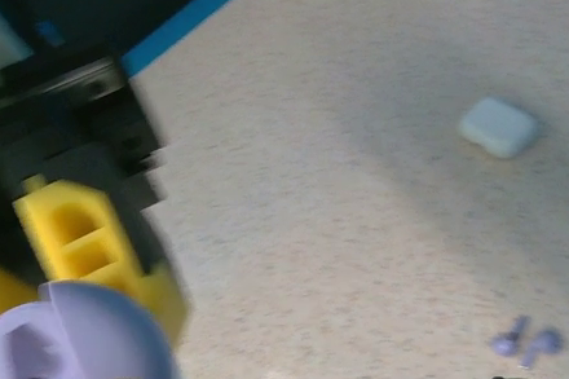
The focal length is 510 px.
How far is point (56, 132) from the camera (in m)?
0.137
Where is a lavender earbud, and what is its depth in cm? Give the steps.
Position in the image: (507, 343)
Edge pixels: (497, 352), (525, 328)
Apparent size = √((525 - 497)² + (352 - 328)²) = 37 px
Real size ≈ 2.7 cm
Depth = focal length × real size / apparent size = 510 × 2.7 / 37 = 37.2 cm
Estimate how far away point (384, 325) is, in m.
0.402
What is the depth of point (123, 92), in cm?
16.1
